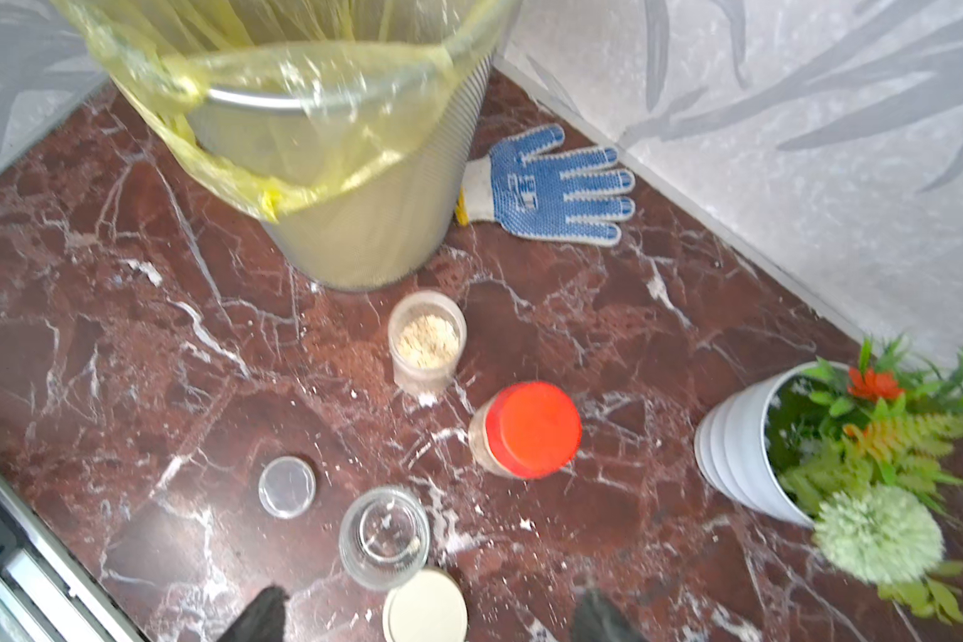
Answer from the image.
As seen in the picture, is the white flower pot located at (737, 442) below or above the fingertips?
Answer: The white flower pot located at (737, 442) appears above the fingertips in the picture.
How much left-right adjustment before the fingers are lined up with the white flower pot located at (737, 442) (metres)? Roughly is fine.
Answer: 0.27m to the right to line up with the white flower pot located at (737, 442).
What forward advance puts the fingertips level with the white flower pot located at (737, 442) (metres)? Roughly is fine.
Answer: About 0.24m, forward only.
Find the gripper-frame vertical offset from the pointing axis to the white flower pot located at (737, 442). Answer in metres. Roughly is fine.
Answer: The gripper's vertical error to the white flower pot located at (737, 442), expressed in its own frame, is 0.13m down.
